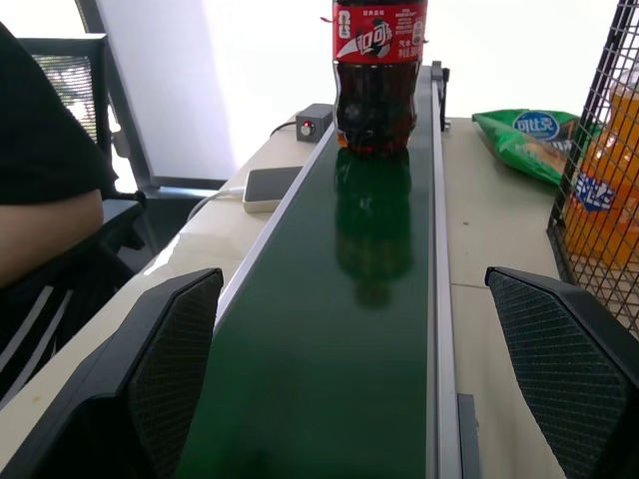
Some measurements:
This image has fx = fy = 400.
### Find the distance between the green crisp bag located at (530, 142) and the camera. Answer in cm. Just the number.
40.7

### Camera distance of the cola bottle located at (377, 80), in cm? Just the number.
24.5

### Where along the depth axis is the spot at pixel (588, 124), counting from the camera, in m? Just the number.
0.270

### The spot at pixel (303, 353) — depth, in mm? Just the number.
137

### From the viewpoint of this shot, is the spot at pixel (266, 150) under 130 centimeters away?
Yep.

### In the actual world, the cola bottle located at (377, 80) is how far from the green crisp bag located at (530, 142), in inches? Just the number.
9.7

